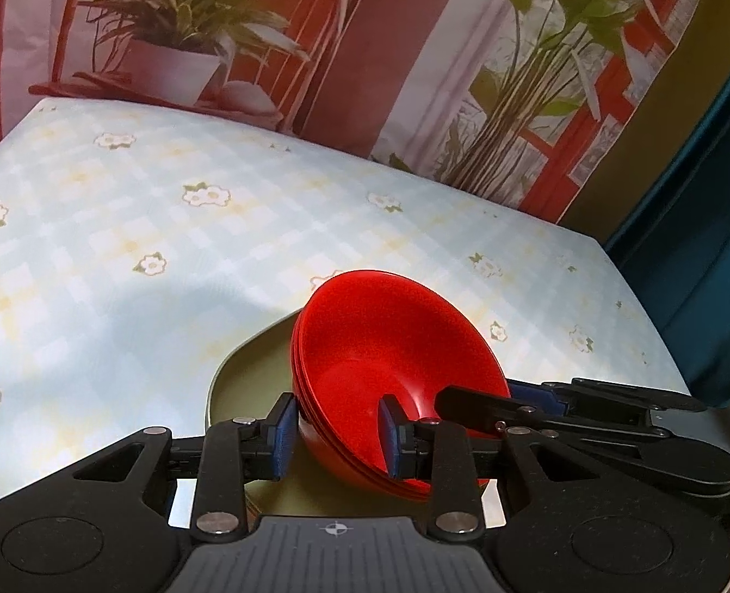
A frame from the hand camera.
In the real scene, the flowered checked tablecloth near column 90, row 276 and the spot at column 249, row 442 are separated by 26.0 centimetres, point to point.
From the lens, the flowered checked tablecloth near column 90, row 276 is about 26.7 centimetres away.
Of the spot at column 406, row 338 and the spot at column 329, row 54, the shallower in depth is the spot at column 406, row 338.
